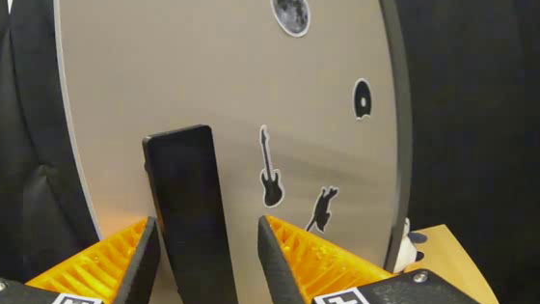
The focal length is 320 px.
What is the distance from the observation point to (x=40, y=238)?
38.18 inches

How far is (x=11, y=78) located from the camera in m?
0.910

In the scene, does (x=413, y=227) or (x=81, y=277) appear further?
(x=413, y=227)

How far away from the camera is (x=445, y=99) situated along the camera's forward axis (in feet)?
3.029

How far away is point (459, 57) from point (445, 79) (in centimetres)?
9.9

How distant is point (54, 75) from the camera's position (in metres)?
0.925

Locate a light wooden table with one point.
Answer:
[451, 270]

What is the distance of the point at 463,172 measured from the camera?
955 mm

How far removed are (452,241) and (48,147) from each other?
145.3 cm

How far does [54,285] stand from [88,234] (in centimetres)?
122.4

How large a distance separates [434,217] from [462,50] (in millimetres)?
659

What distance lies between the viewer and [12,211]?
88.8 centimetres

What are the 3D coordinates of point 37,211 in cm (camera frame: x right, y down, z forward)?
(-86.9, 32.3, 97.4)

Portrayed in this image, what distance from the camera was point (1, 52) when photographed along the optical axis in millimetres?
857

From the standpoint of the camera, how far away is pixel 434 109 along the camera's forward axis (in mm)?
948

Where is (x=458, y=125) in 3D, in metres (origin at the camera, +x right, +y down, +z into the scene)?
(0.639, -0.060, 0.928)
